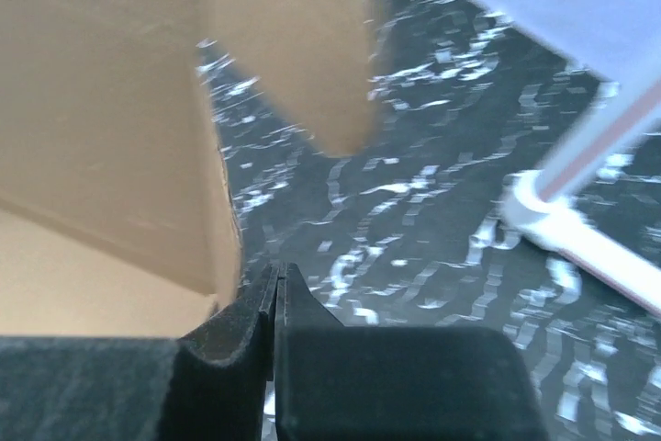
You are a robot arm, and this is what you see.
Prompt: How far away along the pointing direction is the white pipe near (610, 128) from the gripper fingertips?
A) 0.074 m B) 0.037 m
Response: A)

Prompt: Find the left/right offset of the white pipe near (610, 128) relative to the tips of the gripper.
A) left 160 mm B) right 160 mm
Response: B)

